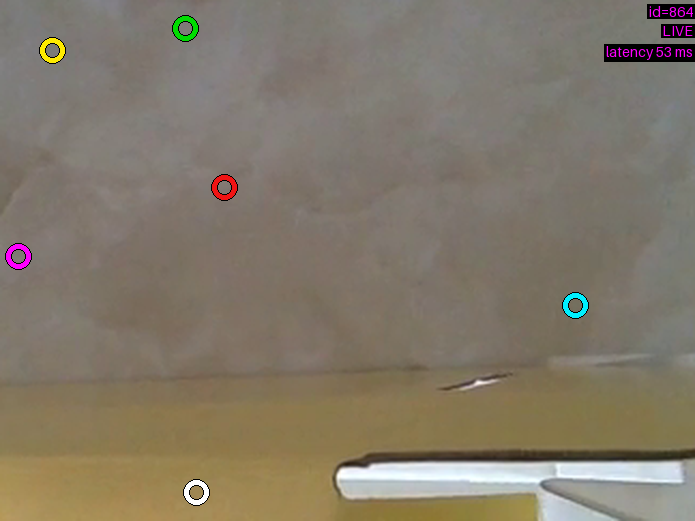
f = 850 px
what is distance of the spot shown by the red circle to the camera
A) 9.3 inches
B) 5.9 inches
A) 9.3 inches
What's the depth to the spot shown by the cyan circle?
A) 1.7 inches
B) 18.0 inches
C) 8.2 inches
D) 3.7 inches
C) 8.2 inches
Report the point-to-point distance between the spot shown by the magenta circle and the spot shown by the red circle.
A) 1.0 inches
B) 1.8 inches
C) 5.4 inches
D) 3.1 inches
D) 3.1 inches
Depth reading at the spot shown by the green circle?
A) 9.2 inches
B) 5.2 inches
A) 9.2 inches
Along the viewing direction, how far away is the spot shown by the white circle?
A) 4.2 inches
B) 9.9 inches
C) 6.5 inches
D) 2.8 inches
A) 4.2 inches
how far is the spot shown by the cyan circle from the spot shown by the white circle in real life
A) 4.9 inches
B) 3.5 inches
A) 4.9 inches
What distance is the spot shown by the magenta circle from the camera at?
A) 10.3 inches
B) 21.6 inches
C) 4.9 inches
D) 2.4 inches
A) 10.3 inches
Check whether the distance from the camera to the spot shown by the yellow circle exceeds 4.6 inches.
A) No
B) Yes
B) Yes
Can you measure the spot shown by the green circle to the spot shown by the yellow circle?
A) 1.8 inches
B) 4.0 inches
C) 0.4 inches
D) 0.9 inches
A) 1.8 inches
